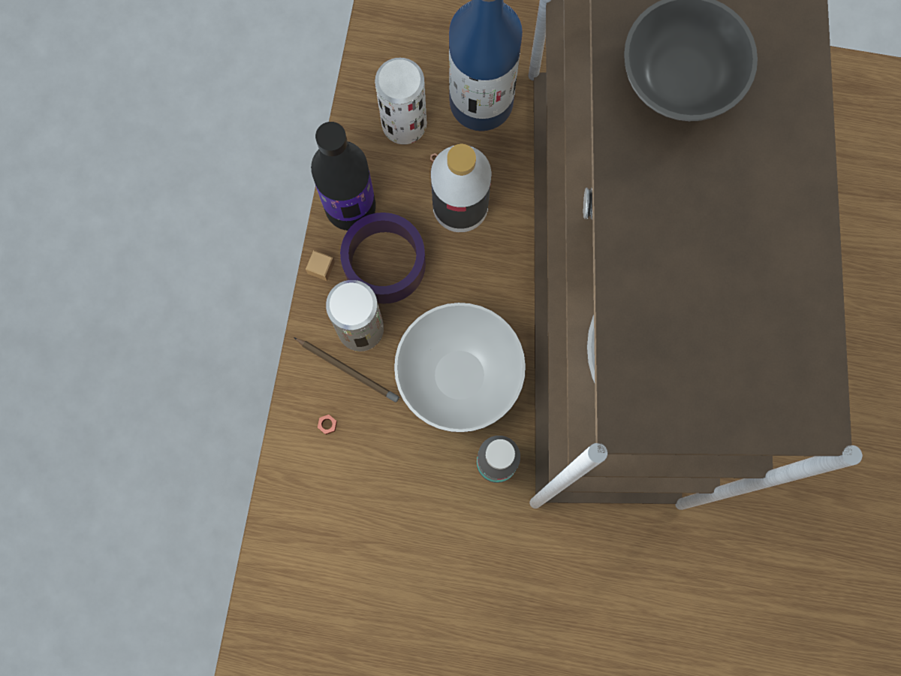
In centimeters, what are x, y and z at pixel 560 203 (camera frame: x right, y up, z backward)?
(10.9, 13.4, -119.7)

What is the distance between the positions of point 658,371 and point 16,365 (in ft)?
5.985

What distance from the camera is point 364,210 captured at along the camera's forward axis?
1.351 meters

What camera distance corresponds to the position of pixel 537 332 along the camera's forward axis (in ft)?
4.488

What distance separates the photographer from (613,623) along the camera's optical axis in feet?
4.318

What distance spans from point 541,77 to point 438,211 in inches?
8.48

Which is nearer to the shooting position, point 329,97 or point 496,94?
point 496,94

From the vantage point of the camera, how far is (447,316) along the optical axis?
4.412 ft

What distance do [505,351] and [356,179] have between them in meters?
0.257

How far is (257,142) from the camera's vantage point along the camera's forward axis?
7.889 feet

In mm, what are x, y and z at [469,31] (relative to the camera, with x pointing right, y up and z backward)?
(19, 308, -1212)

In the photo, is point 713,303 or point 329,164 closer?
point 713,303

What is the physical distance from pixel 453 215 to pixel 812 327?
616mm

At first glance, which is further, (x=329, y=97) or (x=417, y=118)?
(x=329, y=97)

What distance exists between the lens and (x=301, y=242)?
2.365 meters

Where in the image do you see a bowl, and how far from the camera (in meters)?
[459,367], 1.366 meters

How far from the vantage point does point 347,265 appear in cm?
134.3

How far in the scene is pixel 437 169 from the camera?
1281mm
